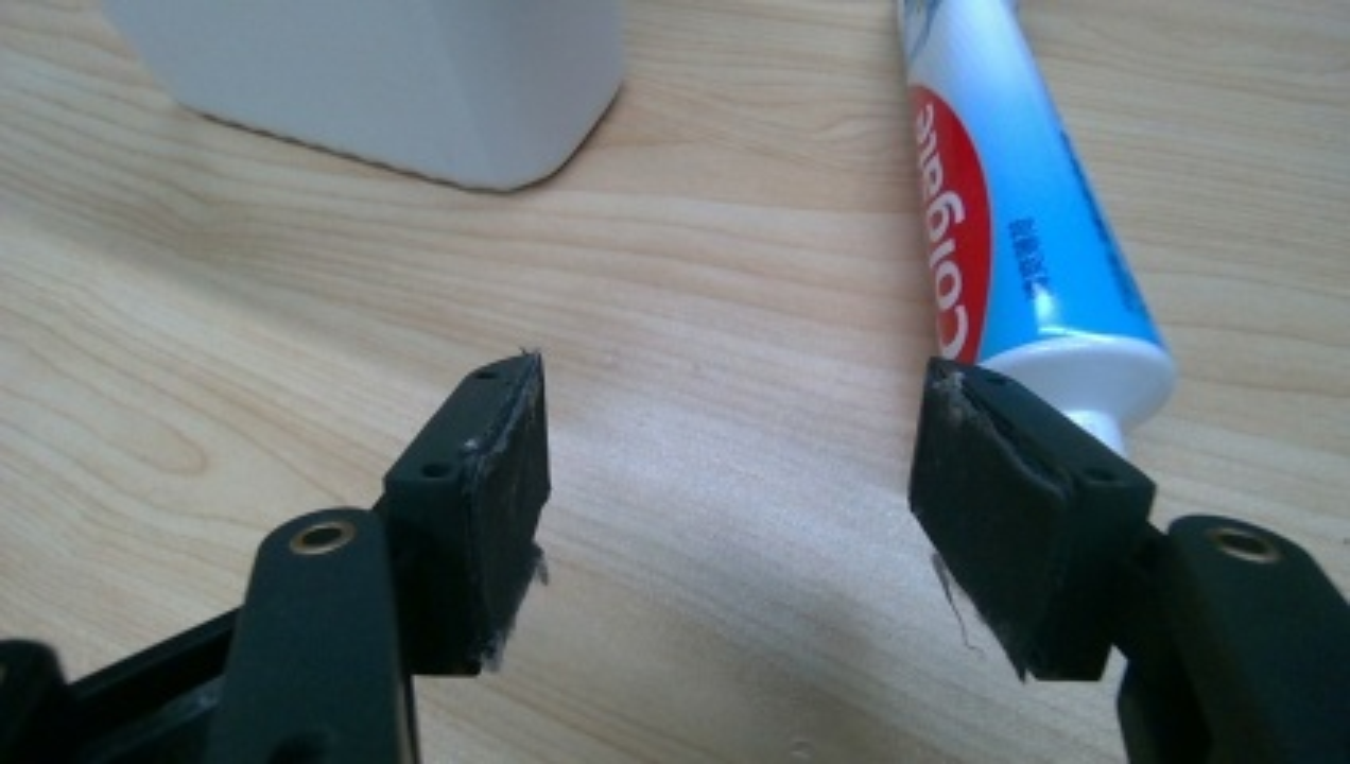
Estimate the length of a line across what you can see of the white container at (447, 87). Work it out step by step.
Physical size ≈ 13.5 cm
Edge pixels: (173, 95), (612, 95)
Apparent size = 612 - 173 = 439 px
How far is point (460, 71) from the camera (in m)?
0.155
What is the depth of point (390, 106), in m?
0.171
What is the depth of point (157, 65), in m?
0.200
